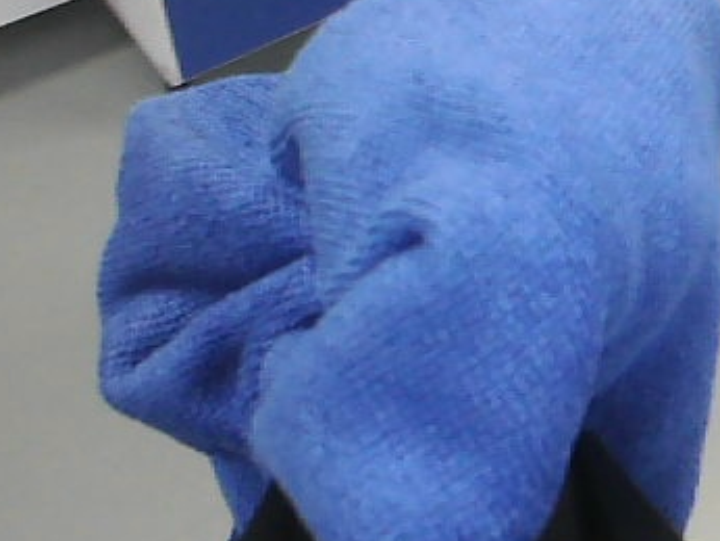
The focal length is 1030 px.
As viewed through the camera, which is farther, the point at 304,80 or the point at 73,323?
the point at 73,323

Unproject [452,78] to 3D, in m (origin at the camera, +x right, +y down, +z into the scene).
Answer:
(0.010, -0.021, 0.108)

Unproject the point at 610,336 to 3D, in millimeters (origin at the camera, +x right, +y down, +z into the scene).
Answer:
(27, 7, 108)

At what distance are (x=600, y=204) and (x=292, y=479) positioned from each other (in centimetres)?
4.1

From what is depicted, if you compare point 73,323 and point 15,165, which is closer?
point 73,323

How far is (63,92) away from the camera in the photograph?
5.583ft

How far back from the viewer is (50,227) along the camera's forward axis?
1.520 m

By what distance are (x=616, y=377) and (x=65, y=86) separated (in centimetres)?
170.0

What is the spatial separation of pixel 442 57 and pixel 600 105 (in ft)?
0.060

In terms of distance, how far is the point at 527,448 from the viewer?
0.303 feet

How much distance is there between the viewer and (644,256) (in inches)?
4.38

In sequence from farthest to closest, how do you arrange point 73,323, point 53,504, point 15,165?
point 15,165 > point 73,323 > point 53,504

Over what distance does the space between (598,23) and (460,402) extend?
0.162 ft

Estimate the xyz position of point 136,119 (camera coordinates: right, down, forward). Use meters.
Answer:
(-0.028, -0.019, 0.133)

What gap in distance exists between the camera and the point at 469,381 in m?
0.092

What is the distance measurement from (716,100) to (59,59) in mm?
1745

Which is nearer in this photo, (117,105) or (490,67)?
(490,67)

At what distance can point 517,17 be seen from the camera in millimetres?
113

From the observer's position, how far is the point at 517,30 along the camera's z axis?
0.112m

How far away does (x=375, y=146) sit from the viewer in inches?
4.00

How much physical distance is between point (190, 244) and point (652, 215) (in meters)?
0.053

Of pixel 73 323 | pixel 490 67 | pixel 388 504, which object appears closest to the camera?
pixel 388 504

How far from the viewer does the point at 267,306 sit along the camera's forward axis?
11.6cm
